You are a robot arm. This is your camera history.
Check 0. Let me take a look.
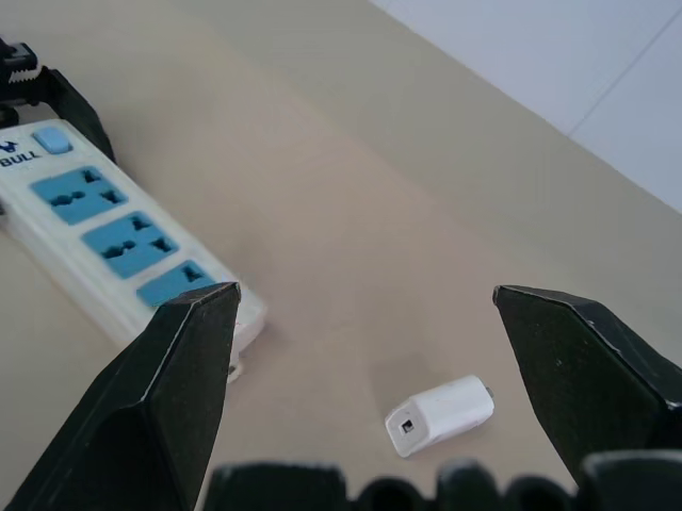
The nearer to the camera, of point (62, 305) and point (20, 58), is point (62, 305).
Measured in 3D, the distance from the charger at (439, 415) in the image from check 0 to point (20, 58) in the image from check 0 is 32.5 cm.
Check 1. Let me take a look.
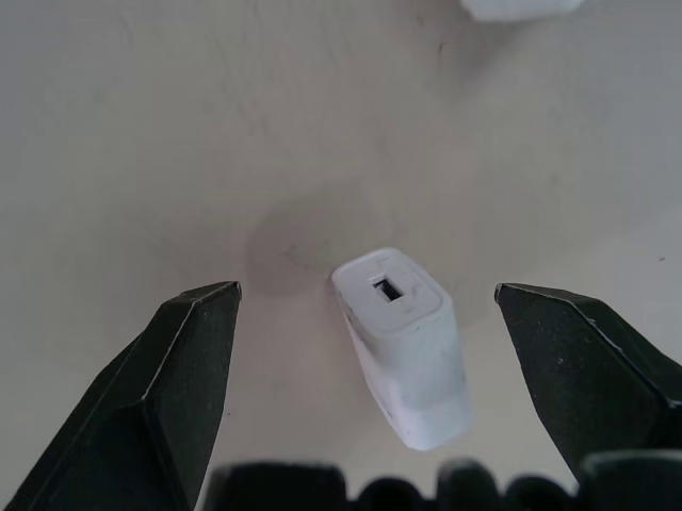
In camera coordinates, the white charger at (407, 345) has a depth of 9.5 cm.
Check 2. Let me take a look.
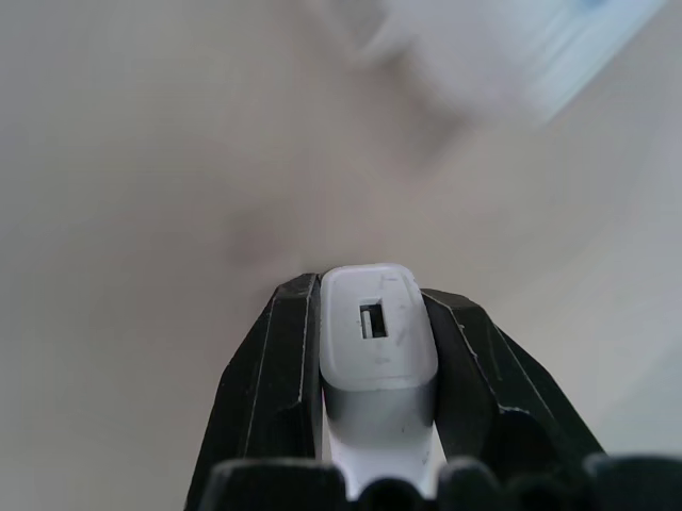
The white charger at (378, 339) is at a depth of 8.2 cm.
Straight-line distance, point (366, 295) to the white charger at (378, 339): 1.2 cm.
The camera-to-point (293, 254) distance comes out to 11.1 cm.
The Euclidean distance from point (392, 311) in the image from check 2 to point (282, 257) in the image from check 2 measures 3.6 cm.
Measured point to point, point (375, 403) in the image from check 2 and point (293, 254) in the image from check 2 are 4.8 cm apart.
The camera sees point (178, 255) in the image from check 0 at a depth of 22.6 cm.
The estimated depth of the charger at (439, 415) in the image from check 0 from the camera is 22.4 cm.
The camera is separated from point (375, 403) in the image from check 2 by 7.7 cm.
